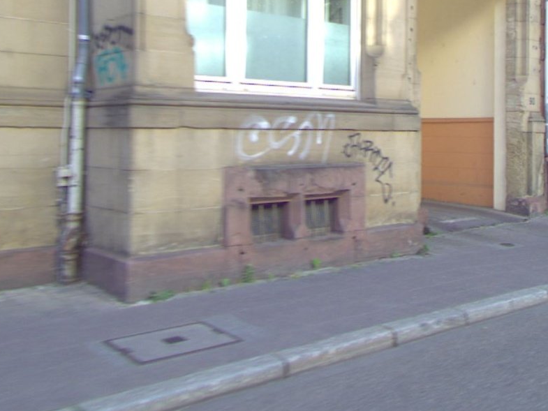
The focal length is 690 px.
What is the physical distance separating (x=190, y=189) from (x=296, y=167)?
1.22m

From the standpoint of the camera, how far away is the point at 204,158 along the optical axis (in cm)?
629

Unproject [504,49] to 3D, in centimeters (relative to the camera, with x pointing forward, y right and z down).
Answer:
(1189, 406, -264)

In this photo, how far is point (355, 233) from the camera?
7526 millimetres

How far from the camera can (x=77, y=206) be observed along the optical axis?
6486mm

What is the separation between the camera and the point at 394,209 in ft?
26.2

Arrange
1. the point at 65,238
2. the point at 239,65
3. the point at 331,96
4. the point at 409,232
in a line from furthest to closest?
the point at 409,232 → the point at 331,96 → the point at 239,65 → the point at 65,238

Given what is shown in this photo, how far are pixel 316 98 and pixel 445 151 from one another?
670 cm

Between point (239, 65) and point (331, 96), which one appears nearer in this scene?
point (239, 65)

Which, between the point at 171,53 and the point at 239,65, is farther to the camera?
the point at 239,65

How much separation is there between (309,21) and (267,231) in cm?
226

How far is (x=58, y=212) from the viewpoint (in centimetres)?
651

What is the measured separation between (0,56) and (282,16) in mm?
2889

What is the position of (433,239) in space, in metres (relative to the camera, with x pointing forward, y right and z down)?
(9.05, 2.09, 0.42)

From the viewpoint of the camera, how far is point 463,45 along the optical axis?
499 inches

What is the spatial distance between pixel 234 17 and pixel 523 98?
6.68m

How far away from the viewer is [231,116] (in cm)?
641

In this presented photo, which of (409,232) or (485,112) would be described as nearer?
(409,232)

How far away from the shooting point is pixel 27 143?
629 cm

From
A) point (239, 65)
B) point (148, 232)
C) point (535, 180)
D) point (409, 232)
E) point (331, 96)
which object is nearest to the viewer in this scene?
point (148, 232)

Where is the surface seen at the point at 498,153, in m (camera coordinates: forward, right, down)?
(12.12, 3.98, -0.88)

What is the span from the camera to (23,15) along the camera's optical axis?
6.22m

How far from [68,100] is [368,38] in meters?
3.43
